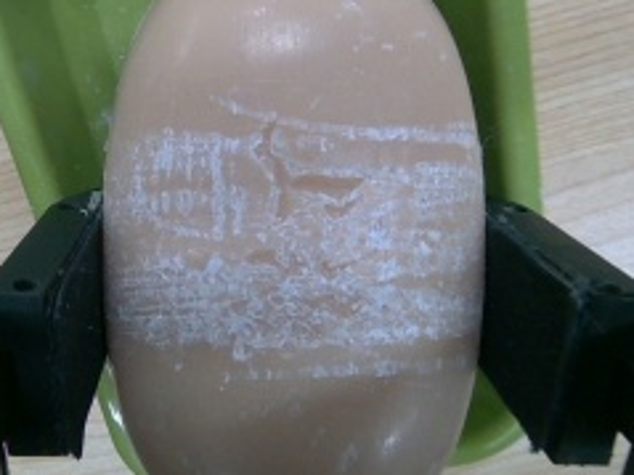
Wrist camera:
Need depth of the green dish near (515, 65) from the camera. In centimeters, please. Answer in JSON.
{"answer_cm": 10.3}
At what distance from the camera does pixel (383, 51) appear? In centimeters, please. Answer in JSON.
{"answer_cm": 7.4}
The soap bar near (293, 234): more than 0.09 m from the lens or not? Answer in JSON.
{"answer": false}
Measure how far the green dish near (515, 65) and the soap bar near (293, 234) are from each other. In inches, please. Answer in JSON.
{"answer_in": 2.2}
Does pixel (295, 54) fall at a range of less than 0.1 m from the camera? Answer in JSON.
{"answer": true}
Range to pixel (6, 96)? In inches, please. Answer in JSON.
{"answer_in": 3.8}
